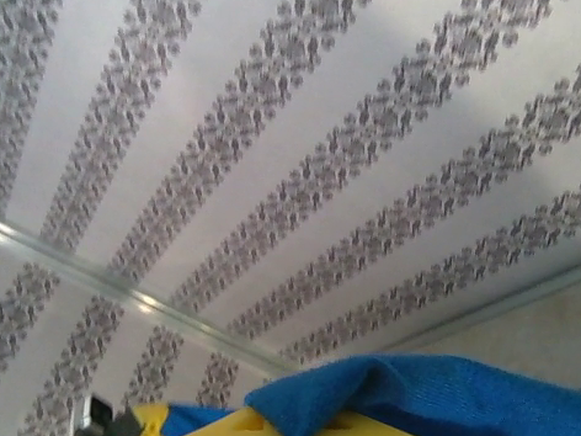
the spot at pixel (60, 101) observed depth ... 0.657 meters
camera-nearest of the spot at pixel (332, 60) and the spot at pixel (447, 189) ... The spot at pixel (332, 60)
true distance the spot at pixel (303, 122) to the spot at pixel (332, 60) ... 0.091 meters
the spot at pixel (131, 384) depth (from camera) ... 0.893 meters
